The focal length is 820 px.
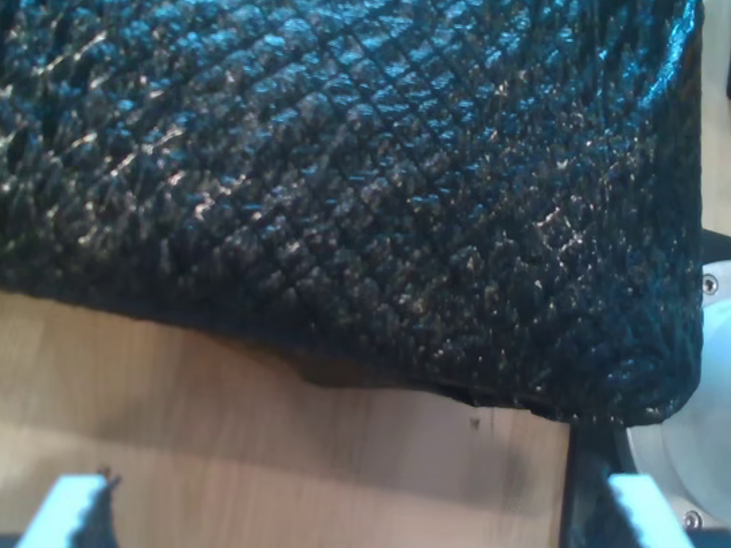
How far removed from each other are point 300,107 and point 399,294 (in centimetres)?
5.1

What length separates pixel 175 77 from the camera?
0.191 metres

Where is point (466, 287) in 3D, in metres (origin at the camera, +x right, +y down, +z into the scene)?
(0.025, 0.003, 0.206)

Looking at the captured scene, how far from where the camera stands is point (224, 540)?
0.898 ft

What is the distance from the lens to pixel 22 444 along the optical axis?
0.260 metres

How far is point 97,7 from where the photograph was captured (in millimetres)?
190

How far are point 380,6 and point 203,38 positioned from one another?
0.158 feet

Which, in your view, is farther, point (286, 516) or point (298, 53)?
point (286, 516)

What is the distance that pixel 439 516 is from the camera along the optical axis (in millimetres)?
299

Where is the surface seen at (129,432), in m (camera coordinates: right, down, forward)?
(-0.077, 0.052, 0.270)

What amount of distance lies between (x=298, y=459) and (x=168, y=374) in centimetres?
5.3

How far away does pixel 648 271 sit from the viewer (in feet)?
0.746

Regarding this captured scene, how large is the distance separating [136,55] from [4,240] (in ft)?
0.167

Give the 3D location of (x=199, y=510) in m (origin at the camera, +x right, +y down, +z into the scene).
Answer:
(-0.055, 0.078, 0.273)

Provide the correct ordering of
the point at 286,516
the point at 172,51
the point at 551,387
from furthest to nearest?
1. the point at 286,516
2. the point at 551,387
3. the point at 172,51

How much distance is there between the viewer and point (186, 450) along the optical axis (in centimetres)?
27.4

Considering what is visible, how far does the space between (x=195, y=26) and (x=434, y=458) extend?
17.7 centimetres

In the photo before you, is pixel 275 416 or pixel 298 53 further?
pixel 275 416

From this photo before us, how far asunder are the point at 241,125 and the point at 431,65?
0.179 feet

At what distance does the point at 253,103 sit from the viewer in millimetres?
196

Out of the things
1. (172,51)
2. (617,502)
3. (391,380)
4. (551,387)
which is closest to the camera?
(617,502)

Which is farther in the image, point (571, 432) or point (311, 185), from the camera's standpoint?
point (571, 432)

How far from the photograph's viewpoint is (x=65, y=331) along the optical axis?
269mm
